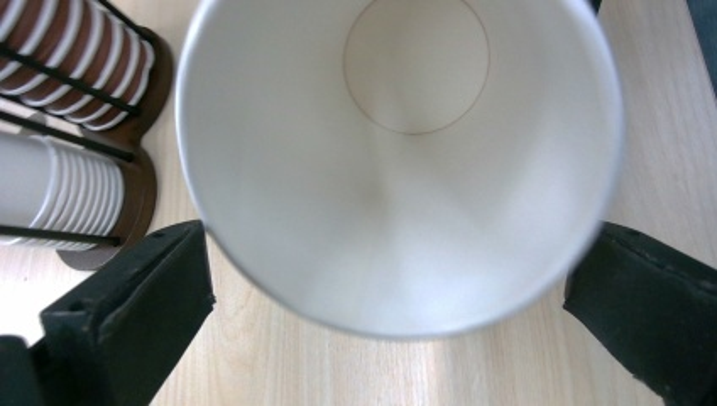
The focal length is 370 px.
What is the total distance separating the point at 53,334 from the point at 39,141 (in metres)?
0.253

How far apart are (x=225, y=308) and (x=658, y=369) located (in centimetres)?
22.0

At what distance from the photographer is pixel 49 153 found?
0.768 feet

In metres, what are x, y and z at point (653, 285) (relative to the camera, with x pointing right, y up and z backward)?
(0.051, -0.014, -0.063)

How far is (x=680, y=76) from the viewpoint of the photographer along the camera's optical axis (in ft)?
0.543

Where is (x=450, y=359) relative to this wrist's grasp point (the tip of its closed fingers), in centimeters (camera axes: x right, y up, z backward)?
(3.5, -6.8, -6.4)

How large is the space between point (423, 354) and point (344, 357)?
0.043 metres

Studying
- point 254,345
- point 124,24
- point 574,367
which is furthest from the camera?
point 124,24

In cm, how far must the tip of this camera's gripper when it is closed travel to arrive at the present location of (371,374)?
11.2

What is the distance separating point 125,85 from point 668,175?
33.6 cm

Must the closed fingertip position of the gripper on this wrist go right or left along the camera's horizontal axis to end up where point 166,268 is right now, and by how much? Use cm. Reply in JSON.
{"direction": "left", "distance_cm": 4.7}

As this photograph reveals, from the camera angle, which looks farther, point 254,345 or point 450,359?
point 254,345

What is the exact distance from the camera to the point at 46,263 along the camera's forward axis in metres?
0.309

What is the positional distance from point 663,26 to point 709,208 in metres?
0.089

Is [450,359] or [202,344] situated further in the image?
[202,344]

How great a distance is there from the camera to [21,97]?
0.816 feet

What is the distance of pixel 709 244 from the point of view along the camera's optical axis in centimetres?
15.0

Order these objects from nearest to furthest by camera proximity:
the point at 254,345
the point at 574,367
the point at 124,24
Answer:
the point at 574,367 → the point at 254,345 → the point at 124,24

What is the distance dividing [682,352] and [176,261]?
9.2cm

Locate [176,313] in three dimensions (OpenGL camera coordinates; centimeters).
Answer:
(-3.7, -2.2, -7.4)

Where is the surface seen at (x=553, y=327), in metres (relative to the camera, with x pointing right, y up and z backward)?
(0.088, -0.056, -0.164)

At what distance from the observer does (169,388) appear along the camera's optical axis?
9.24 inches

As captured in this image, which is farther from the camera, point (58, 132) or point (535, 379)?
point (58, 132)

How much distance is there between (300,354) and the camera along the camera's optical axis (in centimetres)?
20.7

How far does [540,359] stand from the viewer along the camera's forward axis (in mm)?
163

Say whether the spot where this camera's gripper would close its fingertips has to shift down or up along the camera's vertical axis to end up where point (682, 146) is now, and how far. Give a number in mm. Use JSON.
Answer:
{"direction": "up", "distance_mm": 33}

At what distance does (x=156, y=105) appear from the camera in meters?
0.289
